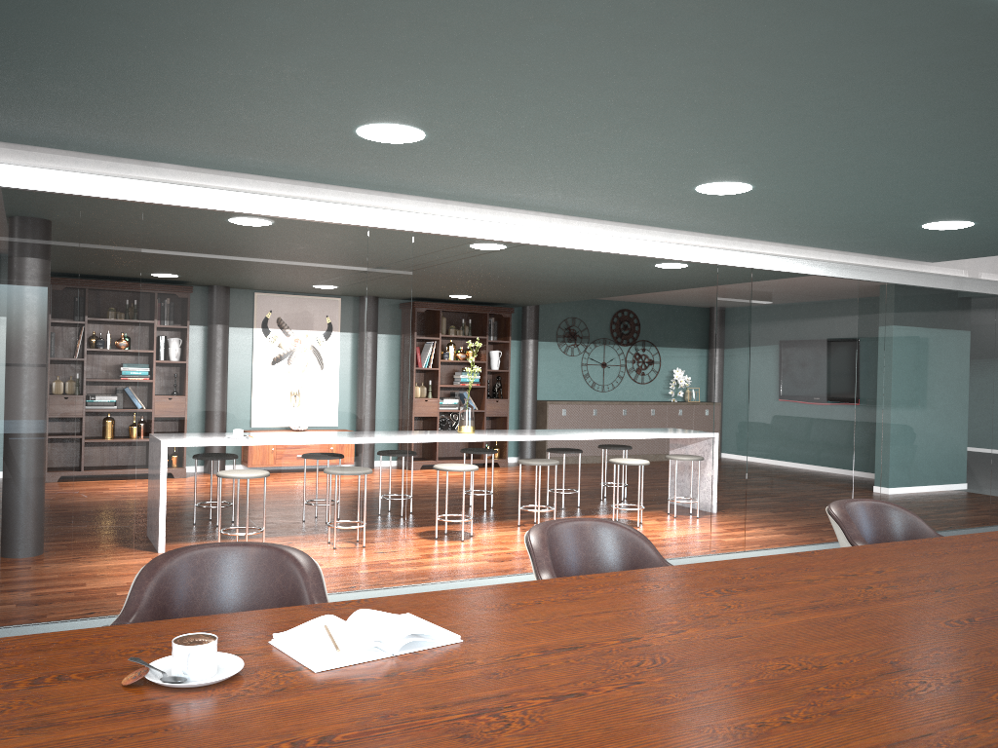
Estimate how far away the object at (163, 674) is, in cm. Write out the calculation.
Edge pixels: (129, 659), (187, 681)
Real size ≈ 9.4 cm
Apparent size = √((187 - 129)² + (681 - 659)²) = 62 px
Focal length ≈ 860 px
Distance = focal length · real size / apparent size = 860 · 9.4 / 62 = 130.4 cm
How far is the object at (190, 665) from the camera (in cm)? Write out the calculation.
Edge pixels: (144, 676), (244, 663)
Real size ≈ 15.4 cm
Apparent size = √((244 - 144)² + (676 - 663)²) = 101 px
Distance = focal length · real size / apparent size = 860 · 15.4 / 101 = 131.1 cm
